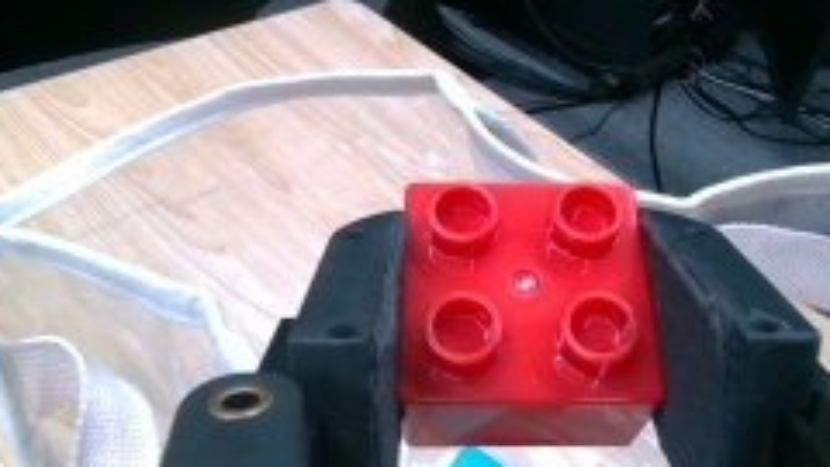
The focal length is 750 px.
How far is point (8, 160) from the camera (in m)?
0.44
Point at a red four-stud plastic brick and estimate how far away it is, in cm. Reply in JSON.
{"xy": [523, 299], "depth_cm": 9.8}
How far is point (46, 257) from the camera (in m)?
0.19
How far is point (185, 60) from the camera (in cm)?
53.9
